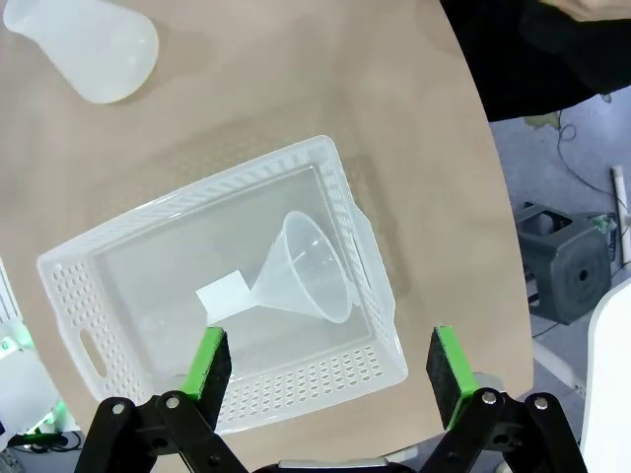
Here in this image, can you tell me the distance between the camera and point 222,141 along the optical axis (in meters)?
0.326

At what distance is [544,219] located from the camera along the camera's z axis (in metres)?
1.147

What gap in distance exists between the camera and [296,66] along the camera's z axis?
0.317 meters

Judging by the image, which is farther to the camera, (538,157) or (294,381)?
(538,157)

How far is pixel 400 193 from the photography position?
340mm

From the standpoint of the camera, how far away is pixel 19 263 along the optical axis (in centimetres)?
33.0

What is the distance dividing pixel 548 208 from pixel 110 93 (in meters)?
1.353

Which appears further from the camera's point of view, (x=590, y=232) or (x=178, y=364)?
(x=590, y=232)

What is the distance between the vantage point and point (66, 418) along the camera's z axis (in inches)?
19.17

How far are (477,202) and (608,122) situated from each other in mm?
1562

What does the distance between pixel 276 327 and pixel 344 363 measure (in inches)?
3.03

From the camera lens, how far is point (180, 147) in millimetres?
324

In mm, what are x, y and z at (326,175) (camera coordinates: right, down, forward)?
(8, -59, 314)

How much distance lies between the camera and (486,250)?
1.158ft

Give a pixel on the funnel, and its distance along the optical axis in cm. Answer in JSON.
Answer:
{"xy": [307, 268], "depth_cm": 34.7}

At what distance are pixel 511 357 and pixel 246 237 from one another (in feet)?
1.104

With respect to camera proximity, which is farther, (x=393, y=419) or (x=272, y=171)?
(x=393, y=419)

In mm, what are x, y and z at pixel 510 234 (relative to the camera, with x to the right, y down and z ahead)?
(211, -9, 352)
